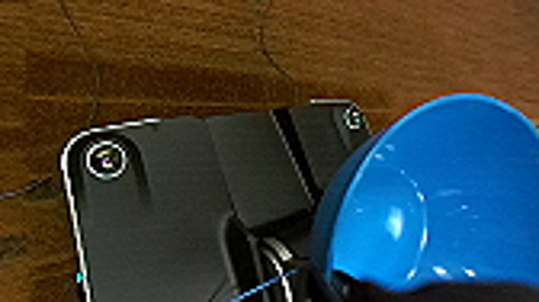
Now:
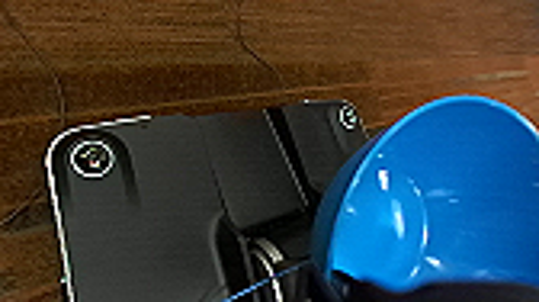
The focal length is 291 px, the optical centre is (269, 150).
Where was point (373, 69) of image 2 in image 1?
[392, 97]
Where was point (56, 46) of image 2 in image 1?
[100, 37]
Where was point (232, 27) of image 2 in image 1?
[261, 41]
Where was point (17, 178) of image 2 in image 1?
[46, 150]
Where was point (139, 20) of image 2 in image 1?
[177, 23]
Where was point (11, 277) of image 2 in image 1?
[23, 243]
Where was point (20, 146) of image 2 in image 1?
[54, 121]
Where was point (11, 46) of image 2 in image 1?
[62, 32]
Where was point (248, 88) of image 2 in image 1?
[269, 99]
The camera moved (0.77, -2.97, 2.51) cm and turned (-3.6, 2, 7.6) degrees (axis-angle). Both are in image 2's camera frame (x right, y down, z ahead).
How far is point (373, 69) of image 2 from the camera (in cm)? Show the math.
In image 1: (392, 97)
Lens distortion: small
Without the rotation = (392, 97) rotated by (3.6, -2, -7.6) degrees = (373, 64)
Shift in y = 64 - 69 = -5 px, too small to triangulate
Depth: about 124.0 cm
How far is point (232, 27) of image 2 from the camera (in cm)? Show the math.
In image 1: (261, 41)
Lens distortion: small
Without the rotation = (261, 41) rotated by (3.6, -2, -7.6) degrees = (235, 22)
Shift in y = 22 - 27 = -5 px, too small to triangulate
Depth: about 94.3 cm
